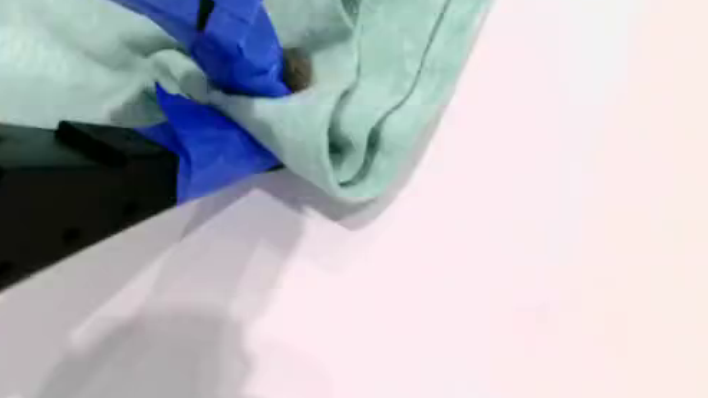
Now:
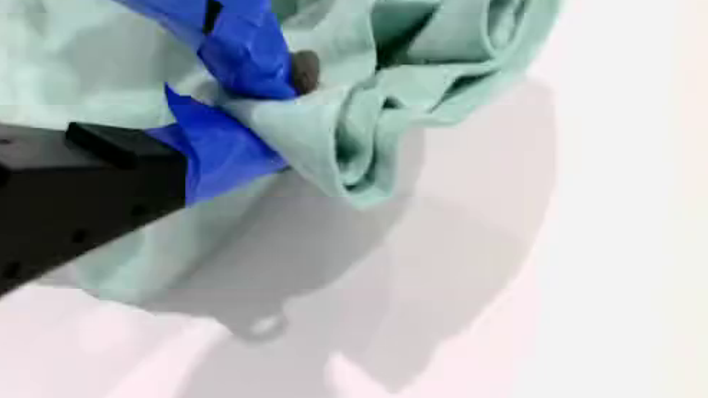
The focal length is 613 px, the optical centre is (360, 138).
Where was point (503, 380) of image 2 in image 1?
[418, 299]
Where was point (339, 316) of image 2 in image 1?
[241, 230]
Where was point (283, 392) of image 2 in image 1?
[174, 313]
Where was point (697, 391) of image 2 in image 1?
[643, 313]
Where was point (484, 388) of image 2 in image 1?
[396, 309]
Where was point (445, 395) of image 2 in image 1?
[352, 317]
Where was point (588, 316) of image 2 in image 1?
[522, 227]
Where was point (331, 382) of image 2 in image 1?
[226, 302]
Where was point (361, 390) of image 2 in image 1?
[258, 310]
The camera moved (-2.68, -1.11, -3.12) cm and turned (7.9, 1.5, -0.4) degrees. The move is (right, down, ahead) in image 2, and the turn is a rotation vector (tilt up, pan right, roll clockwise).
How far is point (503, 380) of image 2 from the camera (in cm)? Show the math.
In image 1: (418, 299)
Lens distortion: too large to triangulate
Depth: about 15.4 cm
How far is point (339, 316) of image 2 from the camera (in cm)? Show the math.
In image 1: (241, 230)
Lens distortion: too large to triangulate
Depth: about 17.4 cm
